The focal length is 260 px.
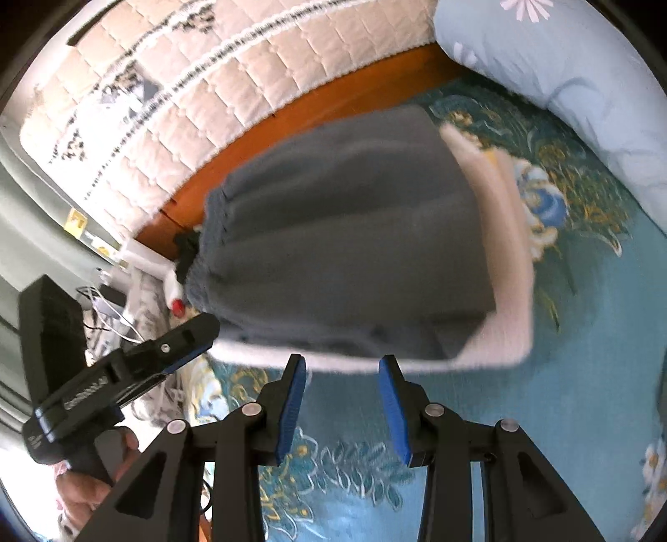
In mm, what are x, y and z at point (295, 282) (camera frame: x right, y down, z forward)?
(-24, -7, 144)

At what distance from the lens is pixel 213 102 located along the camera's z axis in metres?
0.308

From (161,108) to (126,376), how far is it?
1.393ft

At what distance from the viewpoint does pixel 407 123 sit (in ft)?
0.579

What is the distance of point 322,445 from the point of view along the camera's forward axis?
0.780ft

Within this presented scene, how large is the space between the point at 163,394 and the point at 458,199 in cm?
45.4

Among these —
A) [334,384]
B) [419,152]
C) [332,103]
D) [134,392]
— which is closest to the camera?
[134,392]

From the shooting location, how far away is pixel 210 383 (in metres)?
0.329

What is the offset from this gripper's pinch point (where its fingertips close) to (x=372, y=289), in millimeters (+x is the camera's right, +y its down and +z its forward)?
(17, -39, 9)

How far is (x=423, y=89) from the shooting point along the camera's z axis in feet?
1.508

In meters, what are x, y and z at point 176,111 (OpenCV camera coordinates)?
(-0.270, -0.305, 0.283)

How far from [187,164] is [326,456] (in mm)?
505

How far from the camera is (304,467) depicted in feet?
0.759

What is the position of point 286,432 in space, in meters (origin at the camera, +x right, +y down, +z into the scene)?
(-0.015, 0.041, 0.067)

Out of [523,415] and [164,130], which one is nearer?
[523,415]

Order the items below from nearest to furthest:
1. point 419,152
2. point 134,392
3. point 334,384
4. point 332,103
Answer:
1. point 134,392
2. point 419,152
3. point 334,384
4. point 332,103

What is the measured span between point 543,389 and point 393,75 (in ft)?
2.079

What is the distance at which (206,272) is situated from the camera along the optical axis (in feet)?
0.658

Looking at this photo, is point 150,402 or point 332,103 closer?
point 150,402

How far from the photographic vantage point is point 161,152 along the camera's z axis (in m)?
0.319

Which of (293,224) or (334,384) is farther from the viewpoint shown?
(334,384)

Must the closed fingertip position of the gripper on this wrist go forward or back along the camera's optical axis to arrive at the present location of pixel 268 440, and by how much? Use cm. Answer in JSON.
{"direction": "back", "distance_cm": 6.8}

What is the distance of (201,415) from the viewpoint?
312 millimetres

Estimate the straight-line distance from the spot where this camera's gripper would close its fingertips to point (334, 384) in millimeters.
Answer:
152

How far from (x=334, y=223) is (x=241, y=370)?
0.851 ft

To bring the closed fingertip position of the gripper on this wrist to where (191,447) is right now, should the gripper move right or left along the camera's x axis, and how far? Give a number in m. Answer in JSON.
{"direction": "left", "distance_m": 0.043}

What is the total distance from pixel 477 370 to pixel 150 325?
499 millimetres
